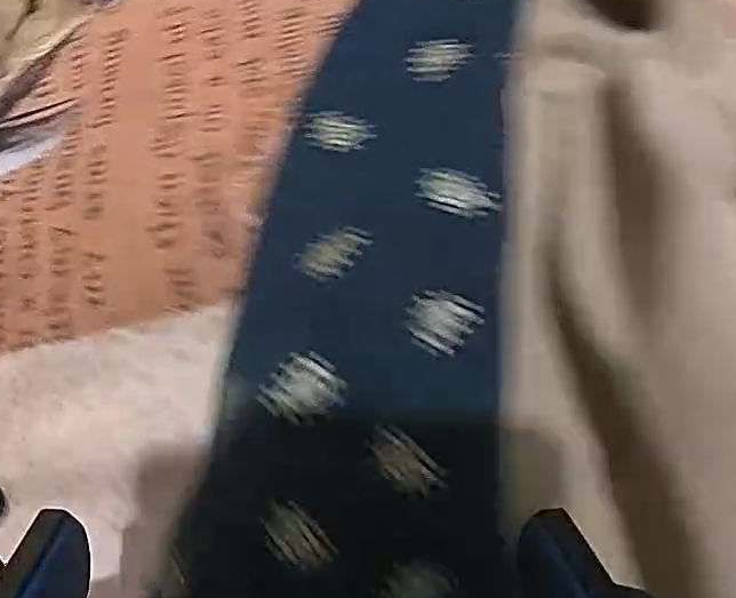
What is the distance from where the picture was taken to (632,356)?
0.353 ft

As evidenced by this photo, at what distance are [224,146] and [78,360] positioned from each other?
6.4cm

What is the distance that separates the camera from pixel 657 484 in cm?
10.1

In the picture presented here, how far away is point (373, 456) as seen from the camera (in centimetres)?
11.2

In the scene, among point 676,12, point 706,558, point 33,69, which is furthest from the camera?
point 33,69

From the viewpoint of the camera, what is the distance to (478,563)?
0.108m

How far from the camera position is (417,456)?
0.112 m

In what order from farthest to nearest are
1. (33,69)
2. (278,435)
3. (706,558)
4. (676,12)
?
(33,69) → (676,12) → (278,435) → (706,558)

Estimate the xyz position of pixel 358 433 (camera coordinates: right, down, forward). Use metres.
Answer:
(-0.001, 0.022, 0.113)

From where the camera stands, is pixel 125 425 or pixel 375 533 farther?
pixel 125 425

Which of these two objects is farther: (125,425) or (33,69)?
(33,69)

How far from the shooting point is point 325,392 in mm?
115

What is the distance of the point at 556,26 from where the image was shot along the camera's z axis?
0.148m

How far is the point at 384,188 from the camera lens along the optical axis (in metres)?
0.128

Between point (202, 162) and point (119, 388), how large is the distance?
0.059 m

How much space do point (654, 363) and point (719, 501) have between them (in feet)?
0.079

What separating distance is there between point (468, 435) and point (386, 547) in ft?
0.074

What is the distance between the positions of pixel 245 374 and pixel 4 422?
0.281 ft

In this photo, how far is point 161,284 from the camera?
0.161m

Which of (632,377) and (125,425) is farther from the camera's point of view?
(125,425)

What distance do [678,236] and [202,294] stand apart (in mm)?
103

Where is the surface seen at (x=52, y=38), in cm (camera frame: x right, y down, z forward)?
(-10.1, -8.7, 20.2)

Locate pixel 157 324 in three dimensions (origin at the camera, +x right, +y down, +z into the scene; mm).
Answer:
(-49, 6, 158)
